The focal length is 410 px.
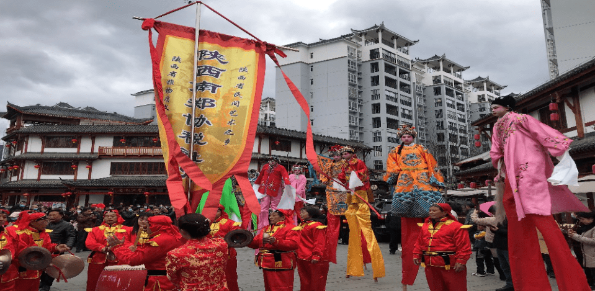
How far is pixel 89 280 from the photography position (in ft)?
21.0

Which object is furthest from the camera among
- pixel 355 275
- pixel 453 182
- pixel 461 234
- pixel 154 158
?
pixel 453 182

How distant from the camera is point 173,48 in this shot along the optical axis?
5.24 m

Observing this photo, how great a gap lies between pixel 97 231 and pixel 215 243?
366 centimetres

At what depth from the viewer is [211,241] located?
12.4 ft

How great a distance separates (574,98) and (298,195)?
12170mm

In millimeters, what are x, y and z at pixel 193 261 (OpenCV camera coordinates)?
(-908, 1016, 3578)

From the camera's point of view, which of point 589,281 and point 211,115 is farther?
point 589,281

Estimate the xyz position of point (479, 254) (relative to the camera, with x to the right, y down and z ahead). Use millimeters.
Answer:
(3920, 2341, 8800)

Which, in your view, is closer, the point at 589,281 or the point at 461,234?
the point at 461,234

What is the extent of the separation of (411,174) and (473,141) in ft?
207

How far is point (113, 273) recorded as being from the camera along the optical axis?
15.5 ft

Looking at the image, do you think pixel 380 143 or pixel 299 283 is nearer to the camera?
pixel 299 283

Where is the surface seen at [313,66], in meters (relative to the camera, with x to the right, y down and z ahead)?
(2.06, -10.06, 52.13)

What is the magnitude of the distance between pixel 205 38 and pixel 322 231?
128 inches

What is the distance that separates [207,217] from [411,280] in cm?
342

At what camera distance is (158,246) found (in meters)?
4.19

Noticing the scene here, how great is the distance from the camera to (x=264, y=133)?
33.2m

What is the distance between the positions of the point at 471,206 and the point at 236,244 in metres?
13.0

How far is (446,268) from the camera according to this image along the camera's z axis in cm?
488

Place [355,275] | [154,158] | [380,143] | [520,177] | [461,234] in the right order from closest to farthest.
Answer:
[520,177]
[461,234]
[355,275]
[154,158]
[380,143]

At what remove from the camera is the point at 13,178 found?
34.1m

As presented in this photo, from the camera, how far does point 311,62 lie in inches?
2055
